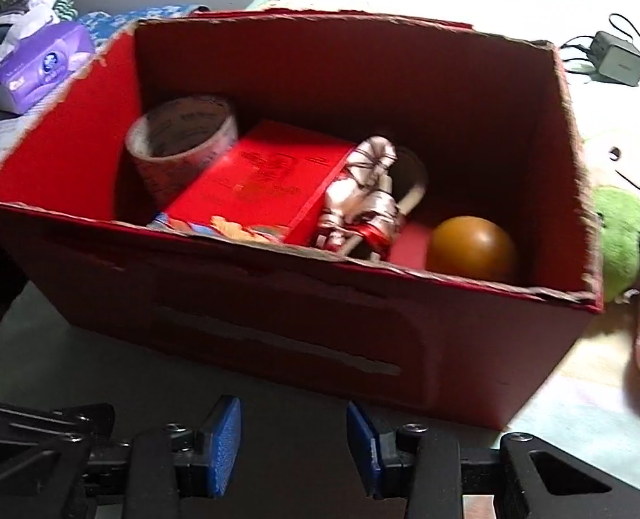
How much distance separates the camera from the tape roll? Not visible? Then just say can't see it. 14.7 inches
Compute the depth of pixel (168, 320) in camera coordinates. 9.2 inches
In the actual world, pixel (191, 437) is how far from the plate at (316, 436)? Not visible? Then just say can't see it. can't see it
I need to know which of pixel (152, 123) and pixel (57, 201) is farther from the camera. Pixel (152, 123)
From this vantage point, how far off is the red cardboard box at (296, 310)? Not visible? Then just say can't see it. 7.3 inches
